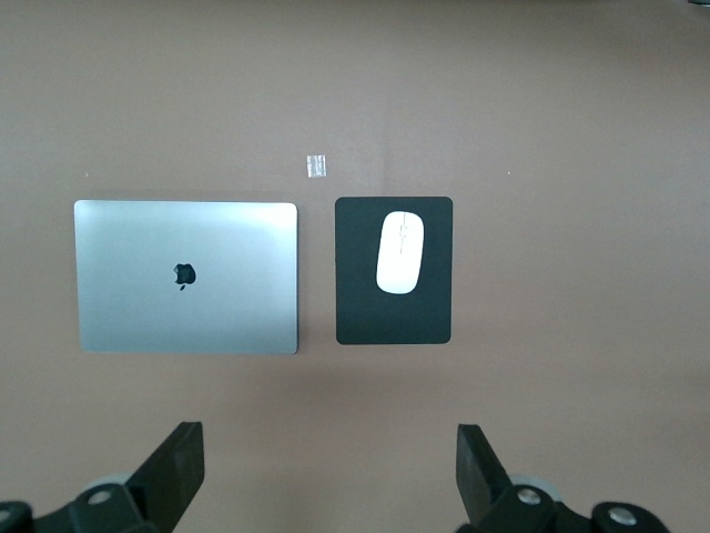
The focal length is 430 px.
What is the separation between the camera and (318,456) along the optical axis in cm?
62.9

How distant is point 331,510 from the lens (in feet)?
2.094

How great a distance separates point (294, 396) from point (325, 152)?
0.347 meters

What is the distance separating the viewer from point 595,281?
0.609 meters

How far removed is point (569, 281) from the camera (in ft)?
1.995

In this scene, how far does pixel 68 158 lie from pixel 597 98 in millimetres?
727

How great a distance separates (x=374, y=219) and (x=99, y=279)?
1.274ft

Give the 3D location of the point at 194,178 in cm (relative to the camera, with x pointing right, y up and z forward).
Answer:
(-22.4, 12.7, 58.5)

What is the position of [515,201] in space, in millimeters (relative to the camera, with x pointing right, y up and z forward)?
(218, 97, 595)

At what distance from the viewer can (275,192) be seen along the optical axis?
589mm

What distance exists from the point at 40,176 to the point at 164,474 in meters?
0.626

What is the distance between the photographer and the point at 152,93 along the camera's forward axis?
0.573 metres

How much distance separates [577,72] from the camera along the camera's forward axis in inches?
22.78

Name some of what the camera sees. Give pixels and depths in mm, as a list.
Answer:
- closed silver laptop [186, 278]: 589 mm

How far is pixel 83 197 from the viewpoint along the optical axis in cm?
58.6

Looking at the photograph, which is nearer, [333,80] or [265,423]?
[333,80]

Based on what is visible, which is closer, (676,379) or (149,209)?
(149,209)
